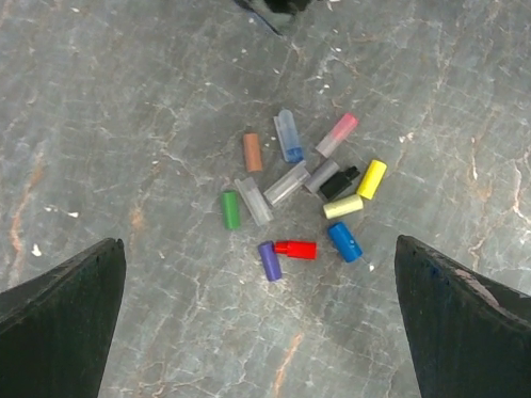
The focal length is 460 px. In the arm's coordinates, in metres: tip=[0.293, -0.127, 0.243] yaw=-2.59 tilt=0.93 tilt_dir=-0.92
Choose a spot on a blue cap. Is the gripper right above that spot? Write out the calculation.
Blue cap: at (340, 235)
Where the gripper would land: (298, 222)
Error right in the image: about 0.034 m
Error up in the image: about -0.010 m
Image right, in the arm's axes = (cos(yaw), sin(yaw)) = (cos(-2.59), sin(-2.59)) = (-0.852, -0.524)
Image up, in the arm's axes = (-sin(yaw), cos(yaw)) = (0.524, -0.852)
Move = error right * image right + error up * image up = 0.034 * (-0.852, -0.524) + (-0.010) * (0.524, -0.852) = (-0.034, -0.009) m
Target = tip + move = (0.293, -0.127) + (-0.034, -0.009) = (0.259, -0.136) m
Length of the move = sqrt((-0.034)^2 + (-0.009)^2) = 0.035 m
Lined up (within 0.02 m)? 0.035 >= 0.02, so no
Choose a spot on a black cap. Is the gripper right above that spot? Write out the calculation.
Black cap: at (337, 185)
Where the gripper would land: (298, 222)
Error right in the image: about 0.031 m
Error up in the image: about 0.030 m
Image right, in the arm's axes = (cos(yaw), sin(yaw)) = (cos(-2.59), sin(-2.59)) = (-0.852, -0.524)
Image up, in the arm's axes = (-sin(yaw), cos(yaw)) = (0.524, -0.852)
Move = error right * image right + error up * image up = 0.031 * (-0.852, -0.524) + 0.030 * (0.524, -0.852) = (-0.011, -0.042) m
Target = tip + move = (0.293, -0.127) + (-0.011, -0.042) = (0.282, -0.169) m
Length of the move = sqrt((-0.011)^2 + (-0.042)^2) = 0.043 m
Lined up (within 0.02 m)? 0.043 >= 0.02, so no
